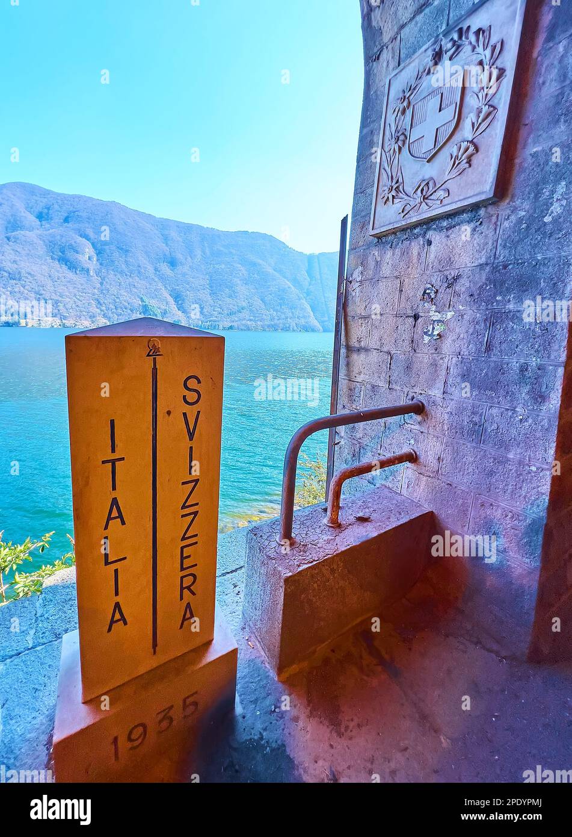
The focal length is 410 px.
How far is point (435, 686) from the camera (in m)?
1.223
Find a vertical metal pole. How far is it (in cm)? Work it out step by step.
Position in the image: (335, 351)
Opposite edges: (325, 499), (345, 218)
Apparent size = sqrt((345 - 325)**2 + (499 - 218)**2) = 282 px
Physical size ~ 134.2 cm
Distance = focal length * physical size / apparent size = 410 * 134.2 / 282 = 195.1 cm
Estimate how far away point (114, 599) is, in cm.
92.1
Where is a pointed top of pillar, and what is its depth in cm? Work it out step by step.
Position in the image: (145, 330)
Opposite edges: (70, 335), (220, 335)
Apparent size = 220 - 70 = 150 px
Physical size ~ 31.7 cm
Distance = focal length * physical size / apparent size = 410 * 31.7 / 150 = 86.6 cm
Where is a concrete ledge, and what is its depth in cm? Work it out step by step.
Position in the image: (331, 573)
Opposite edges: (251, 627), (426, 510)
Apparent size = sqrt((426 - 251)**2 + (627 - 510)**2) = 211 px
Physical size ~ 66.6 cm
Distance = focal length * physical size / apparent size = 410 * 66.6 / 211 = 129.4 cm
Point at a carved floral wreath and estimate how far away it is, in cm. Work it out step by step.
Position in the image: (462, 148)
Opposite edges: (400, 214), (490, 28)
Apparent size = sqrt((490 - 400)**2 + (214 - 28)**2) = 207 px
Physical size ~ 67.4 cm
Distance = focal length * physical size / apparent size = 410 * 67.4 / 207 = 133.5 cm
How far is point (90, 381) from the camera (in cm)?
80.3
